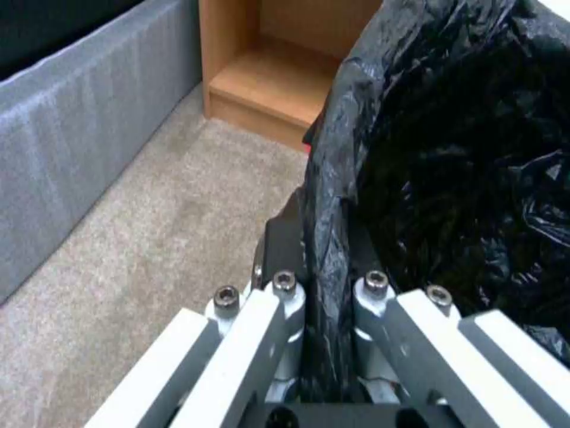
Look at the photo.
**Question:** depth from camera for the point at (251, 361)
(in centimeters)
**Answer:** Around 7.0 centimeters.

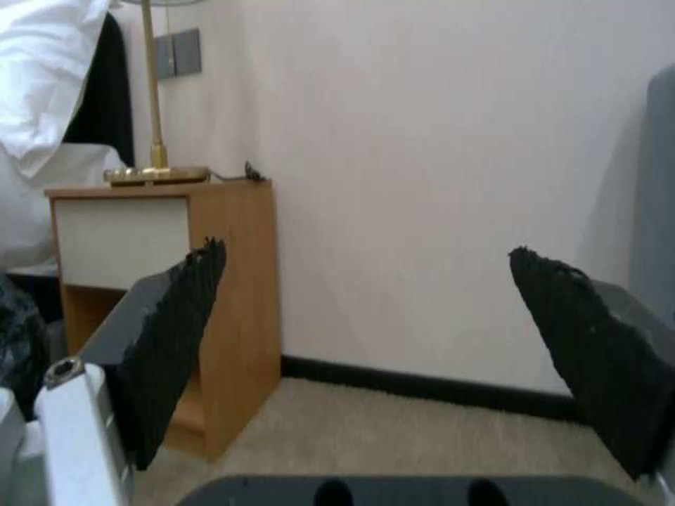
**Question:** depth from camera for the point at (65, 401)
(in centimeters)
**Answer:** Around 6.3 centimeters.

